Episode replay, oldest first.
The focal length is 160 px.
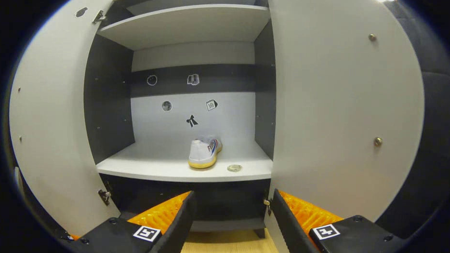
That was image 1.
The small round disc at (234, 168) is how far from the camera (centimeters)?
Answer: About 33.3 cm
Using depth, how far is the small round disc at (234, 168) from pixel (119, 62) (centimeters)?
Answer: About 53.2 cm
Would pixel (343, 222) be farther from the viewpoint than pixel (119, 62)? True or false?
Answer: False
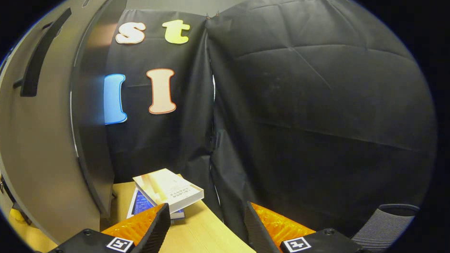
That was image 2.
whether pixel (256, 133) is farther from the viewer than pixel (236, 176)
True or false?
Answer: False
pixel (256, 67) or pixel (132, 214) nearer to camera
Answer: Pixel (132, 214)
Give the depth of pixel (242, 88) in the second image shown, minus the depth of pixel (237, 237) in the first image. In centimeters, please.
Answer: 35.6 cm
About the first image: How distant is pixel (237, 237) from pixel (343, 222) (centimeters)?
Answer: About 47.8 cm
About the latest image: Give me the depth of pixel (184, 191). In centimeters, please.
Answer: About 45.9 cm
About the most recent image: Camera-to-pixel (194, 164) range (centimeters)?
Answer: About 92.3 cm
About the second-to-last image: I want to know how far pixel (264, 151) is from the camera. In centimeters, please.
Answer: About 43.3 cm
